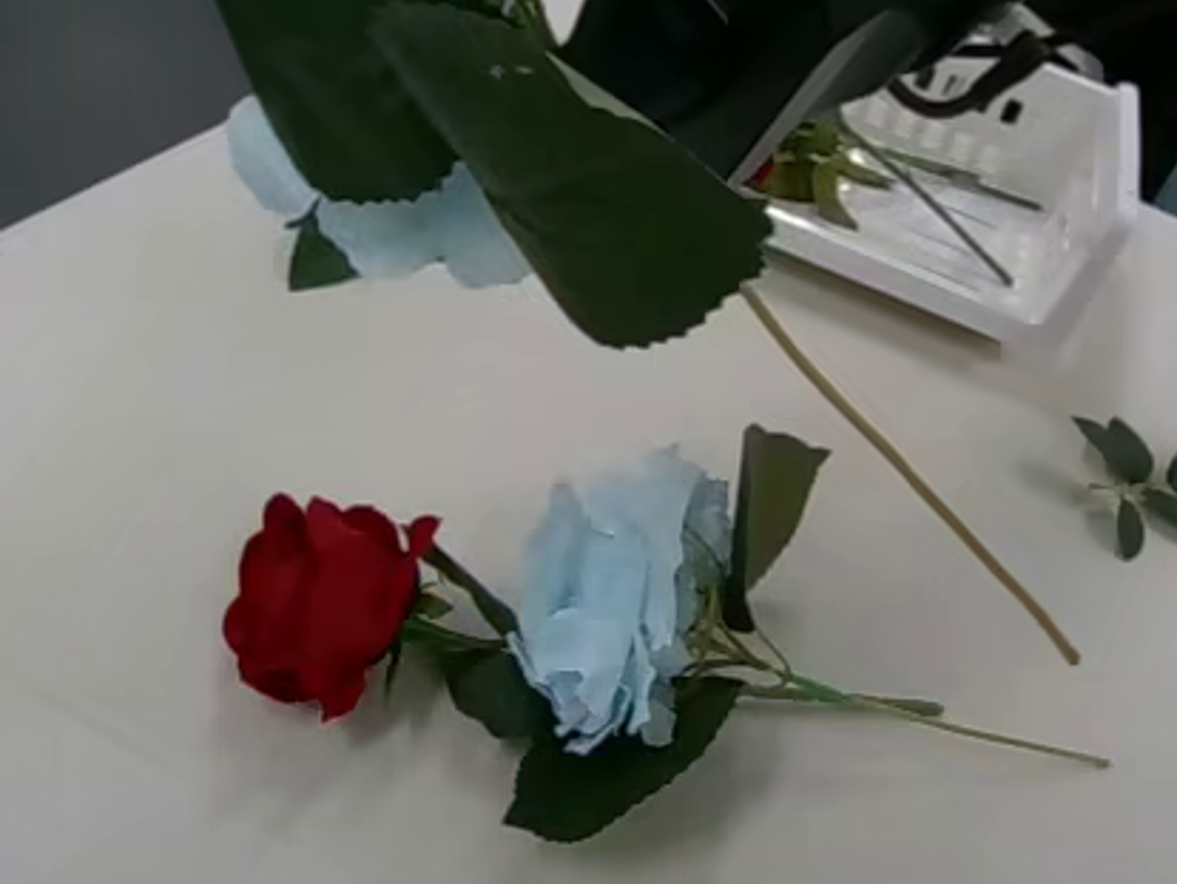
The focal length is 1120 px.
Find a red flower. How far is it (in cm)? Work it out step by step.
Pixel: (311, 606)
Opposite edges: (280, 701), (353, 507)
Size in pixels = √((353 − 280)² + (701 − 507)²) = 207 px
Actual size ≈ 8.1 cm
Depth = focal length × actual size ÷ size in pixels = 1120 × 8.1 ÷ 207 = 43.8 cm
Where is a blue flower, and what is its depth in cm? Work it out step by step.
Pixel: (612, 592)
Opposite edges: (567, 747), (657, 453)
Size in pixels = √((657 − 567)² + (747 − 453)²) = 307 px
Actual size ≈ 11.8 cm
Depth = focal length × actual size ÷ size in pixels = 1120 × 11.8 ÷ 307 = 43.0 cm
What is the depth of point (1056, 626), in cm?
58.3
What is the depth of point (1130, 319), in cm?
84.2
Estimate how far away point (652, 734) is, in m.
0.41
